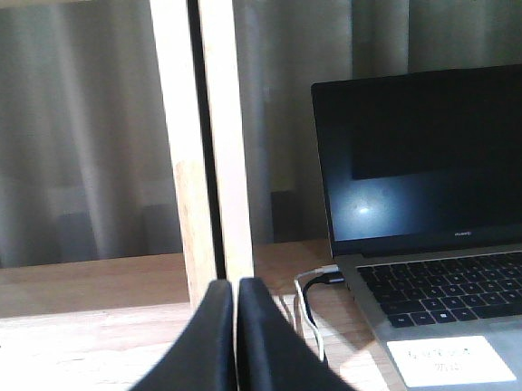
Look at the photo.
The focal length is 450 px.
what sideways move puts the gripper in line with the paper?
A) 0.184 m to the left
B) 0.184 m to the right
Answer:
B) 0.184 m to the right
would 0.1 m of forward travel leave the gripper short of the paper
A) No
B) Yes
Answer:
B) Yes
